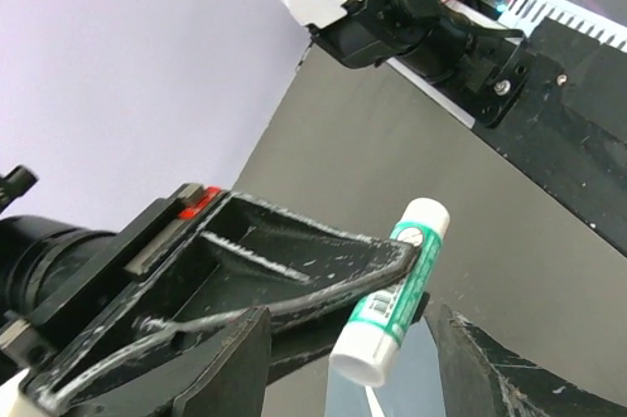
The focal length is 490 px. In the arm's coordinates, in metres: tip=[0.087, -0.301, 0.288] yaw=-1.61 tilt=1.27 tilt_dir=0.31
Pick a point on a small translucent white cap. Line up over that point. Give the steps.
Small translucent white cap: pixel (362, 357)
Where the gripper would land: (370, 323)
Error right in the image ≈ 0.000 m
Error up in the image ≈ -0.011 m
Image right, in the arm's axes = (cos(yaw), sin(yaw)) = (cos(-1.61), sin(-1.61)) = (-0.039, -0.999)
Image up, in the arm's axes = (-sin(yaw), cos(yaw)) = (0.999, -0.039)
Move = error right × image right + error up × image up = 0.000 × (-0.039, -0.999) + (-0.011) × (0.999, -0.039) = (-0.011, 0.000) m
New position = tip + move = (0.087, -0.301) + (-0.011, 0.000) = (0.076, -0.301) m
Length of the move = √((-0.011)² + 0.000²) = 0.011 m
Lined up to begin with (within 0.02 m)? 0.011 < 0.02, so yes
